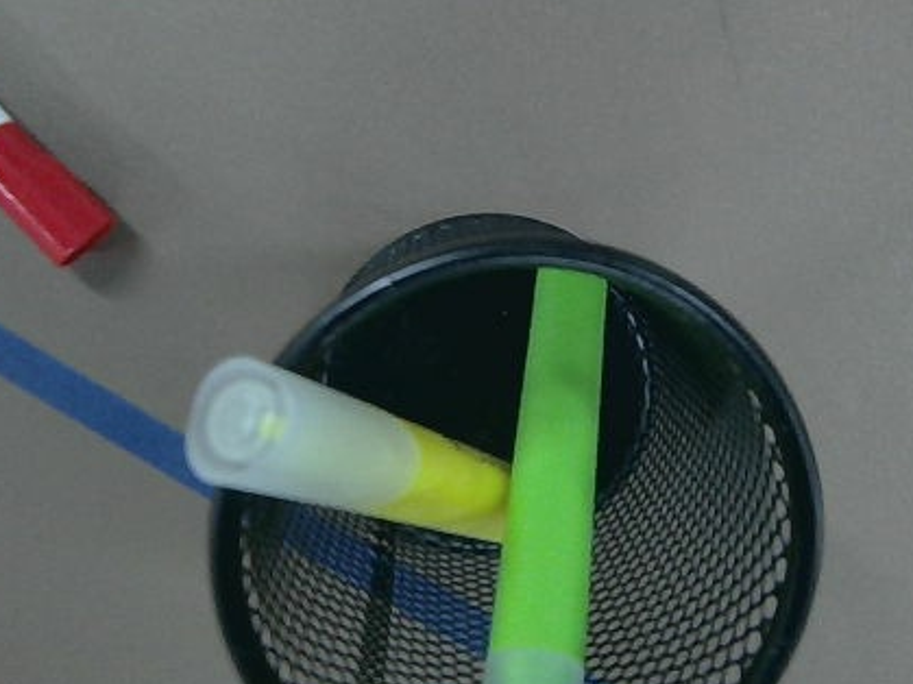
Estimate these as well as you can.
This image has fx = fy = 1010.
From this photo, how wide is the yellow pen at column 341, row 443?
1.5 centimeters
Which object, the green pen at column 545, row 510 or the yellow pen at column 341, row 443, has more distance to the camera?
The green pen
